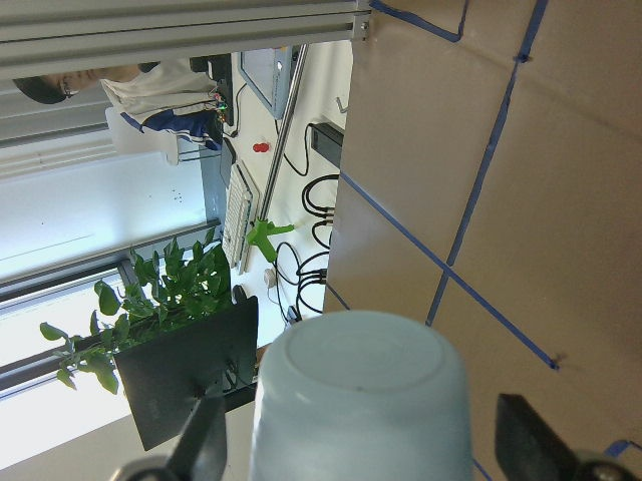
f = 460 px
depth of pixel (215, 381) = 116 centimetres.
pixel (178, 431) distance from lens = 121 centimetres.
more distant: pixel (178, 102) or pixel (378, 126) = Pixel (178, 102).
